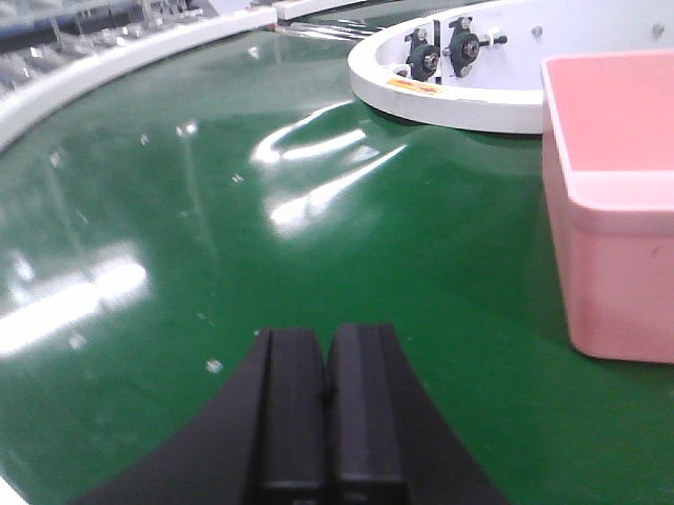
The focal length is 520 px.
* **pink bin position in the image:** column 616, row 209
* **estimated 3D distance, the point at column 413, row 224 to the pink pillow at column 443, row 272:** no pink pillow visible
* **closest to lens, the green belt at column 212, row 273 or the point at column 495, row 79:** the green belt at column 212, row 273
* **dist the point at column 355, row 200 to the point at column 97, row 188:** 30.8 centimetres
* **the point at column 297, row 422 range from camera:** 9.0 centimetres
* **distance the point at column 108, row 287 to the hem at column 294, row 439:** not in the image
